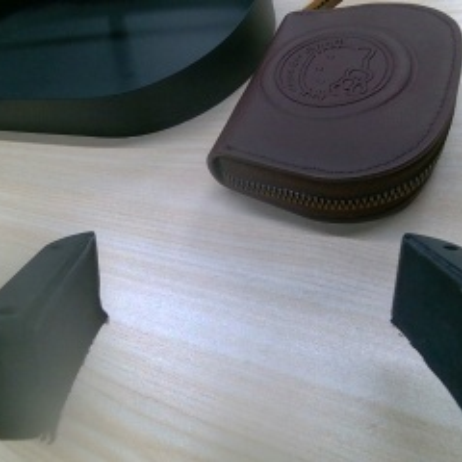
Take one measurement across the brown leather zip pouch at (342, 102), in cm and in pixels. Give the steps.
Real size ≈ 8.4 cm
Edges: (258, 69), (444, 143)
Apparent size = √((444 - 258)² + (143 - 69)²) = 200 px
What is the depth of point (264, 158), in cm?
16.1
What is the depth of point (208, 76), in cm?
21.0
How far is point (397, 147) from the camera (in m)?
0.15
